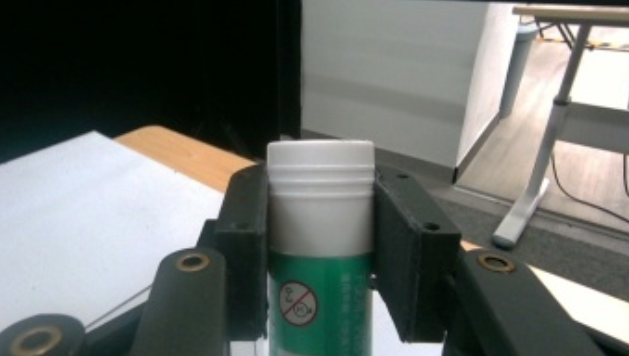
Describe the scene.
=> A dark gripper holds an upright cylindrical container with a white top and a green lower part. Behind it are a white surface and a wooden table edge. Farther back are a pale wall, a grey floor and a desk with a metal leg.
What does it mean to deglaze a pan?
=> Loosening browned bits with liquid
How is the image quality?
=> The image is a little soft and grainy, with a very dark area at the upper left.
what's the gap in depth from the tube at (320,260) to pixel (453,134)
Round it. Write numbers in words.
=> five feet
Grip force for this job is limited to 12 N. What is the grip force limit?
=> The grip force limit is 12 N.
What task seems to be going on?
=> Gripping a cylindrical container
